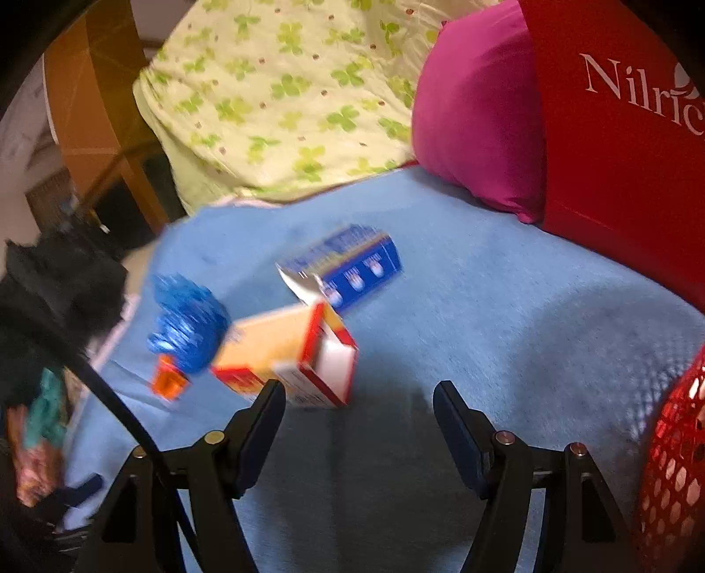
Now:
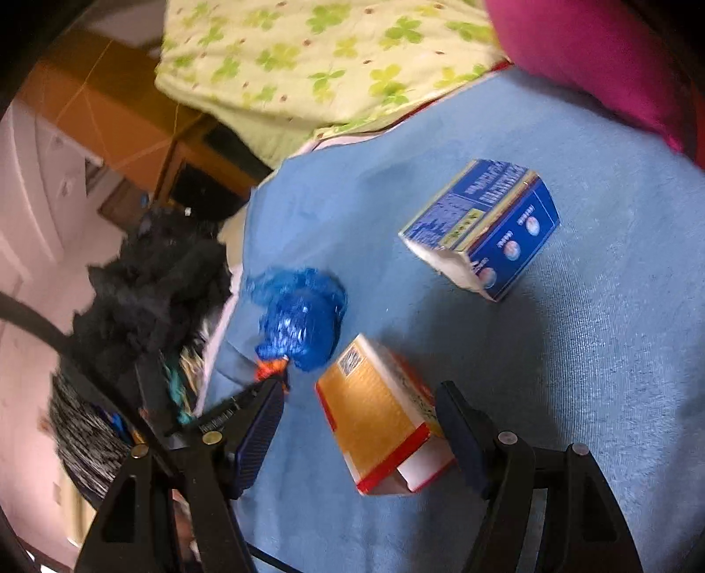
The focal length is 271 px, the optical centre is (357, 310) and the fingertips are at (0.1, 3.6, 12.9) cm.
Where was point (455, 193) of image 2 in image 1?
[324, 243]
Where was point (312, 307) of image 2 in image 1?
[205, 318]
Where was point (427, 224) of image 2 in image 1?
[298, 260]
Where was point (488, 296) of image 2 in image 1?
[333, 310]
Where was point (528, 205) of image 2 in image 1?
[374, 253]
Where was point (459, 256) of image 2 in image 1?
[315, 280]
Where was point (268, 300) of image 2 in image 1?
[169, 303]
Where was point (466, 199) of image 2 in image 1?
[331, 247]
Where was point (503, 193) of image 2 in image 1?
[358, 244]
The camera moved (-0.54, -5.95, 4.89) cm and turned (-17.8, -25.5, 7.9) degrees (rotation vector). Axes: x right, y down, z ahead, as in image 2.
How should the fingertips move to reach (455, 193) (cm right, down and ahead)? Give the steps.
Match in image 1: (324, 243)
Lens distortion: too large to triangulate
Depth by eye ≈ 15.9 cm
Right of the camera ≈ 6.5 cm
Down from the camera ≈ -7.7 cm
From the fingertips = (right, down, depth) − fingertips = (6.5, -7.7, 15.9) − (0.1, 3.6, 12.9) = (6.4, -11.3, 3.0) cm
Between the fingers? no
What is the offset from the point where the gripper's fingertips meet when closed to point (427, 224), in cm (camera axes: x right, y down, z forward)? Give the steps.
Match in image 1: (298, 260)
Lens distortion: small
With the camera's turn undone = (298, 260) rotated by (17.8, 25.5, -7.9) degrees = (408, 165)
Parallax in y = 165 − 224 = -59 px
Pixels from centre = 165 − 310 = -145 px
Depth = (focal length × move down − pixels from centre × move ahead) / parallax = (271 × (-5.95) − (-145) × 4.89) / (-59) = (-1612.45 − (-709.05)) / (-59) = -903.4 / (-59) = 15.3 cm
Right of the camera ≈ 4.2 cm
Down from the camera ≈ -5.2 cm
From the fingertips = (right, down, depth) − fingertips = (4.2, -5.2, 15.3) − (0.1, 3.6, 12.9) = (4.1, -8.8, 2.4) cm
Between the fingers? no
